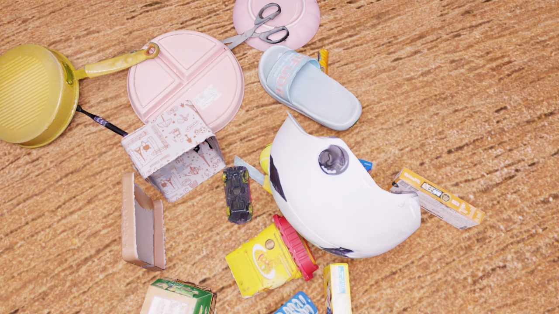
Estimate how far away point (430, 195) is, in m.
0.701
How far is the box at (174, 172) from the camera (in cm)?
66.4
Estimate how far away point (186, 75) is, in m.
0.774
